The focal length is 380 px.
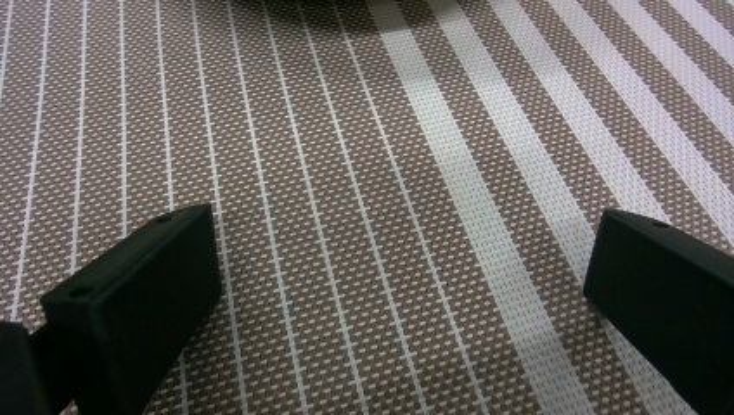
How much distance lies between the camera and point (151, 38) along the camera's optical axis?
13.2cm

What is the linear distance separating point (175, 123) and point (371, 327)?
8.6 cm

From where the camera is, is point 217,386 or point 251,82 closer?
point 217,386

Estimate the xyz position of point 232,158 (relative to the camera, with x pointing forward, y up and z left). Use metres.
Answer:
(0.111, 0.015, 0.040)

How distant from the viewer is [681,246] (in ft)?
0.213

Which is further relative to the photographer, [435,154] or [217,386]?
[435,154]

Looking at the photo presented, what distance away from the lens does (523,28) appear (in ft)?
0.448

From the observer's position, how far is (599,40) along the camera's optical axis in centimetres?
13.4

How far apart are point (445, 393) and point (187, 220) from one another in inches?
2.64

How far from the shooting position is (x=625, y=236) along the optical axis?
7.4 cm

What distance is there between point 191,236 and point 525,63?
0.118 metres

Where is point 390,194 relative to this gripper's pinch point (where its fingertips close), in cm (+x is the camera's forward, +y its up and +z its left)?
(-0.7, 1.1, 0.3)

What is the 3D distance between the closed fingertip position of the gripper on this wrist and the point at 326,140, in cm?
3.5

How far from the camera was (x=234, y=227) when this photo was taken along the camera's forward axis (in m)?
0.102

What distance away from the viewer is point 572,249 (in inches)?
3.91

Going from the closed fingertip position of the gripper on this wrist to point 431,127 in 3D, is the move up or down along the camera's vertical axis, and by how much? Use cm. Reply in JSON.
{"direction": "up", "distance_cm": 3.3}

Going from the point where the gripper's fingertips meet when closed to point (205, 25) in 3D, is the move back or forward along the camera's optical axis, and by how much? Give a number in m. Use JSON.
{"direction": "forward", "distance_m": 0.022}

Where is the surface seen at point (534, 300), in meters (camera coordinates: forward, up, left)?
(0.093, -0.023, -0.042)

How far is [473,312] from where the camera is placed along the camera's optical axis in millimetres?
92

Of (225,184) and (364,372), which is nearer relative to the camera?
(364,372)

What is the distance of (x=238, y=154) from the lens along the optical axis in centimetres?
11.2

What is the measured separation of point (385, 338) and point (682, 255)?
60 mm

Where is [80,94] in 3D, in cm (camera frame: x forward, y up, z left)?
(12.1, 3.7, 9.3)

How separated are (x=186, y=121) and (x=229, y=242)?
45 millimetres
